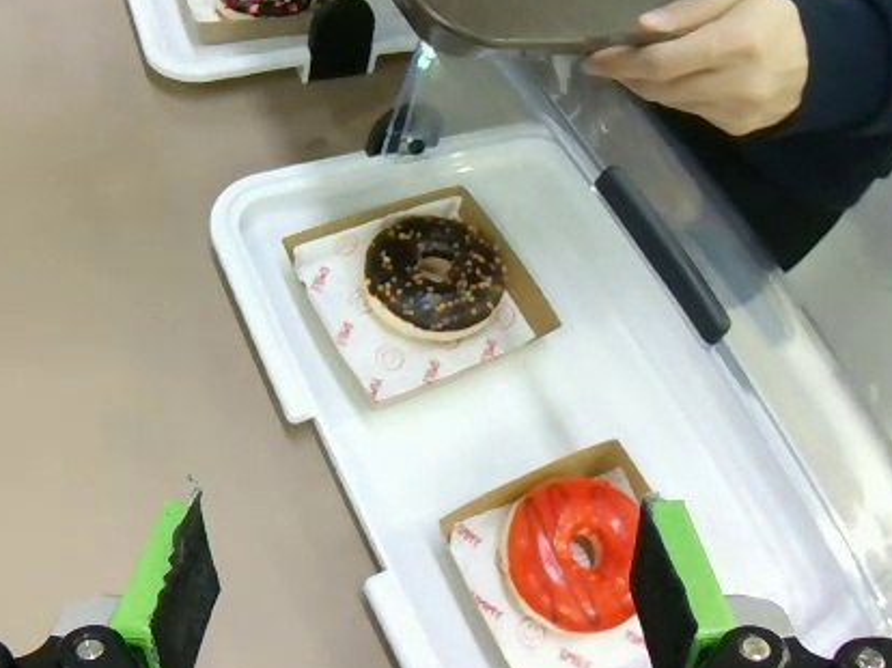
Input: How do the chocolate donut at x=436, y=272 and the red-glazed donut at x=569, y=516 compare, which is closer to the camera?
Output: The red-glazed donut
